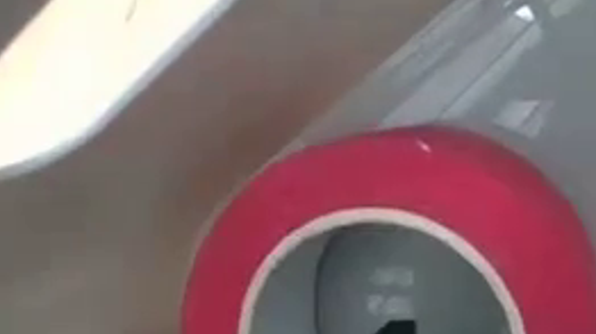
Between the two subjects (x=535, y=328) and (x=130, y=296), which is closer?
(x=535, y=328)

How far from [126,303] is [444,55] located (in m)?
0.062

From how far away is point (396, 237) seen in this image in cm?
12.4

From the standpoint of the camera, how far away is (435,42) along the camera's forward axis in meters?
0.119

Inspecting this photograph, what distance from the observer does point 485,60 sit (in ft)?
0.382

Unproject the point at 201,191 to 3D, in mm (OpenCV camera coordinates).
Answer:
(-13, 4, 113)

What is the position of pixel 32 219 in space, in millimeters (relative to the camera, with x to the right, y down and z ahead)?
(-29, 6, 89)

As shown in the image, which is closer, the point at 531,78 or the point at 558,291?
the point at 558,291

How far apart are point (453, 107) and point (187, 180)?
0.043 meters

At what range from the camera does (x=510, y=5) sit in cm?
11.4

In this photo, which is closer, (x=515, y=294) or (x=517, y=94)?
(x=515, y=294)

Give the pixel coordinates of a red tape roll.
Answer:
(560, 301)

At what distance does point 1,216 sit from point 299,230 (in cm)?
3.7

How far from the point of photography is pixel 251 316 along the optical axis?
4.28 inches

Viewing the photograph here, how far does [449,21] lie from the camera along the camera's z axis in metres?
0.117

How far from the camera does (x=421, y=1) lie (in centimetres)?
11.2

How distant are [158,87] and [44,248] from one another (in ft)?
0.078

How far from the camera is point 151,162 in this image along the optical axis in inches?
3.95
